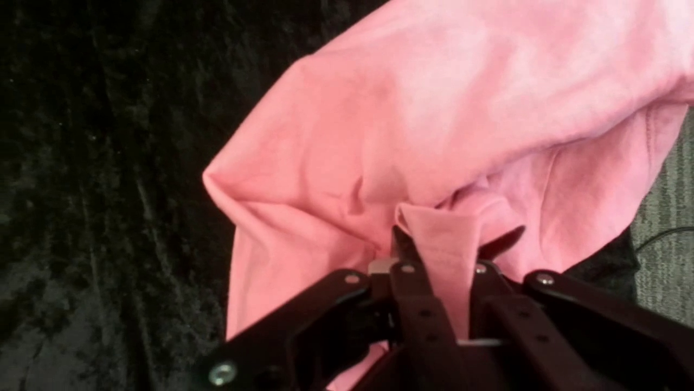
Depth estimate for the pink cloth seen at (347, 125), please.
16.7 cm.
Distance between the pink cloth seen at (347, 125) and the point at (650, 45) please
12.0 cm.
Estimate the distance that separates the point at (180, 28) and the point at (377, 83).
12.8 cm.
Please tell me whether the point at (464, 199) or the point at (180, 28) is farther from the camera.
The point at (180, 28).
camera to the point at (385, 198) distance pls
16.2 cm.
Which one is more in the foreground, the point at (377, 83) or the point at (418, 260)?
The point at (418, 260).
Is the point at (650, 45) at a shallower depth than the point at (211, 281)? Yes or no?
Yes.
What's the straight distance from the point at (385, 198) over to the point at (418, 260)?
3.6 cm.
